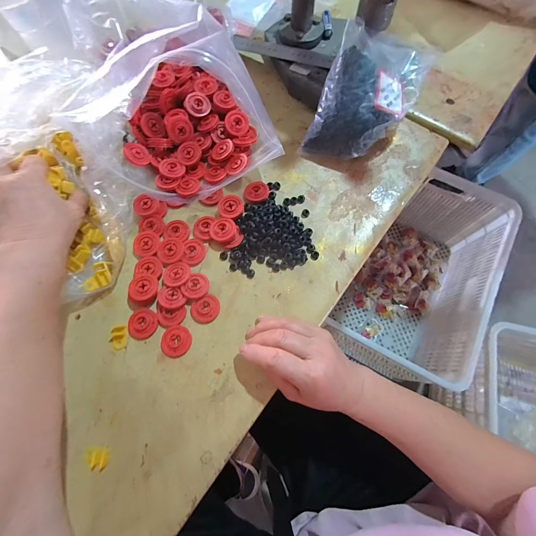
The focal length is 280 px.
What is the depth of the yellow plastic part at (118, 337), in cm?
31.6
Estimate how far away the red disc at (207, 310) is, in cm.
32.3
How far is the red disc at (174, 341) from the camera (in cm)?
31.2
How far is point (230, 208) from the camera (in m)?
0.356
